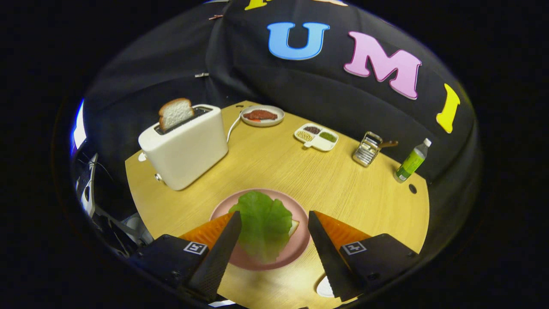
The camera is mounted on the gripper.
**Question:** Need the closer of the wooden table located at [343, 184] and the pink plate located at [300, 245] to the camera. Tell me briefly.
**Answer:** The pink plate, it seems.

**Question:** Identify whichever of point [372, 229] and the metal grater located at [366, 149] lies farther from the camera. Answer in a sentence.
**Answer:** The metal grater located at [366, 149] sits farther back.

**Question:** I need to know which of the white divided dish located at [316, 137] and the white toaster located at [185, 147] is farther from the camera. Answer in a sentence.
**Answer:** The white divided dish is the farther one.

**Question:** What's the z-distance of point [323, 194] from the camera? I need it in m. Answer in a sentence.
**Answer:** I'd estimate 0.326 metres.

